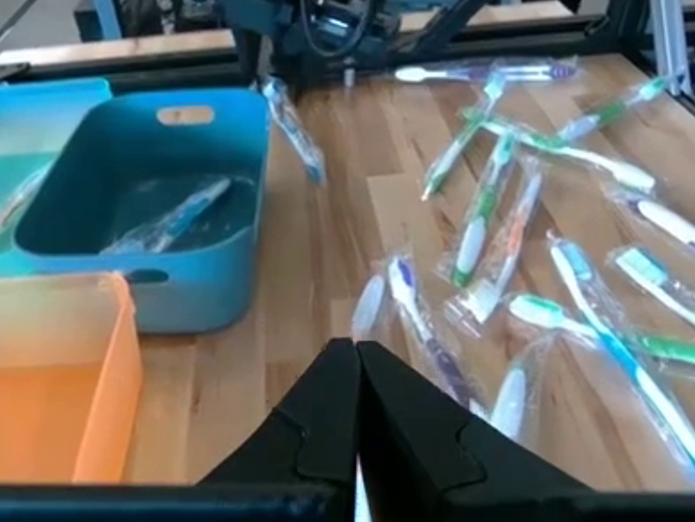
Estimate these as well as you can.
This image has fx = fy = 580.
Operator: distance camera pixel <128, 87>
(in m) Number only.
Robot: 0.640
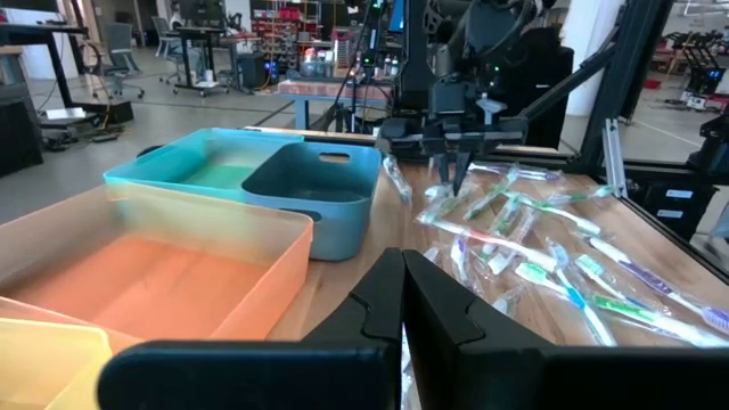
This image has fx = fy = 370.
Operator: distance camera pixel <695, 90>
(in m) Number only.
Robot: 4.750
